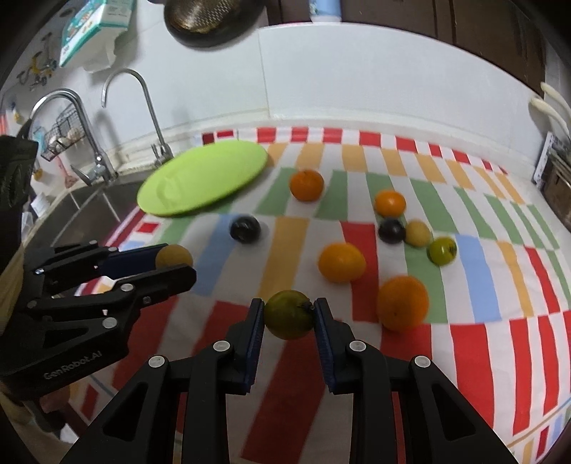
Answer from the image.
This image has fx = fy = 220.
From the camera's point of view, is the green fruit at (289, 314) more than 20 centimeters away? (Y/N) N
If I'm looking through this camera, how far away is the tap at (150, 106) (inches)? 12.2 inches
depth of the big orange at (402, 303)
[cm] 12.5 centimeters
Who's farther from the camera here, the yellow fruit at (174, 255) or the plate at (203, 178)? the plate
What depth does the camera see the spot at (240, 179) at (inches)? 11.0 inches
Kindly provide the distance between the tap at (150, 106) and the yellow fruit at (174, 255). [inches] 15.6 inches
